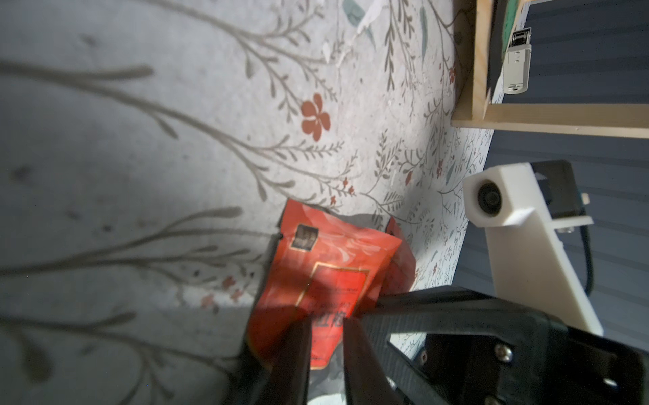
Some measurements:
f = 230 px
### How far does the hand have to reach forward to get level with the red sachet at (x=332, y=256)? Measure in inches. Answer in JSON.
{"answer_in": 0.5}

### Up or down, and how much, to bring the fingers in line with the red sachet at (x=332, y=256) in the wrist camera picture? Measure in inches. Answer in JSON. Count up as positive.
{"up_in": 1.1}

